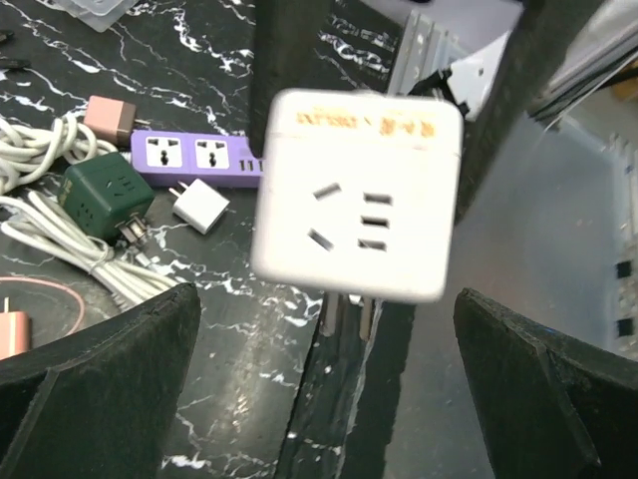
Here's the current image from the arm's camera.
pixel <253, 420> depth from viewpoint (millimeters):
430
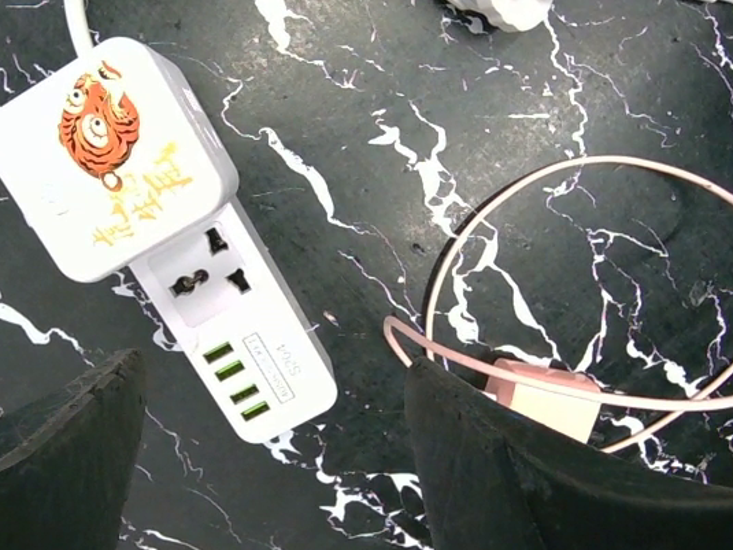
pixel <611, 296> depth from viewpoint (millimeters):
298
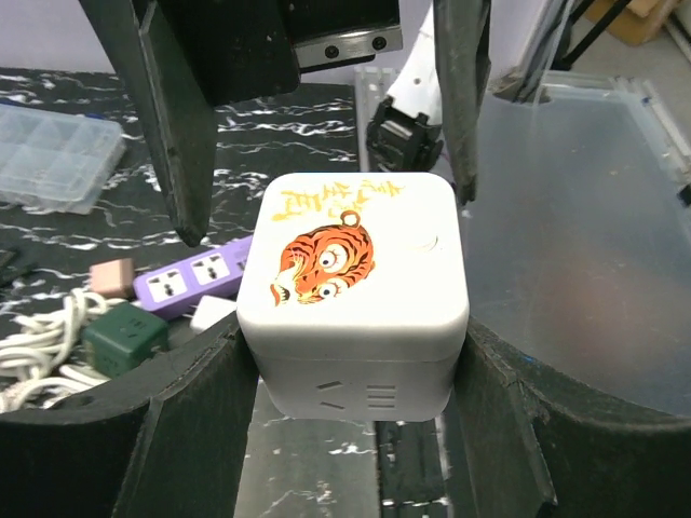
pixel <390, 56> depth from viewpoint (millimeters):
810
